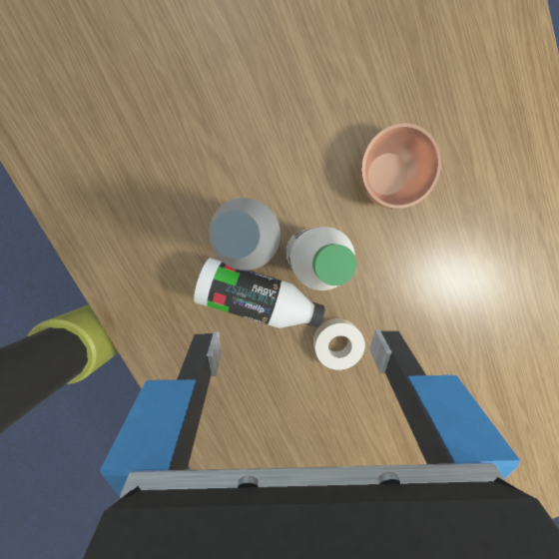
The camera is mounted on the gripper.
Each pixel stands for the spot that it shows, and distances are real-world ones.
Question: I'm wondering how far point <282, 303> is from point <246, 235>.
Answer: 138 millimetres

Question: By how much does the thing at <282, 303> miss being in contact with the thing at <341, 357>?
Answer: 15 millimetres

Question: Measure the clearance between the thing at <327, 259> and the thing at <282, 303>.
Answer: 15 millimetres

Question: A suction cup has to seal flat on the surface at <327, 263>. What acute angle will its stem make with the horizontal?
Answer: 90°

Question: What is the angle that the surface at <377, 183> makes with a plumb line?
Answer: 90°

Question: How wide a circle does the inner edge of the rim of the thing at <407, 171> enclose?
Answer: 81 millimetres

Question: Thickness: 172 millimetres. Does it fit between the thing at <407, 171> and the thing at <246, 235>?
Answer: nope

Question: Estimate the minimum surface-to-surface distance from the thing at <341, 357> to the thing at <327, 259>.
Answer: 71 millimetres

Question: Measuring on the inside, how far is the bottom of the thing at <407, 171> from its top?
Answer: 34 millimetres

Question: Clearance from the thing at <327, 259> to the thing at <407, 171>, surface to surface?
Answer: 63 millimetres

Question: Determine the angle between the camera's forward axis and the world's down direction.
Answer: 10°

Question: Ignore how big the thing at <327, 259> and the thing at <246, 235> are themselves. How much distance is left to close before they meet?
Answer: 13 millimetres

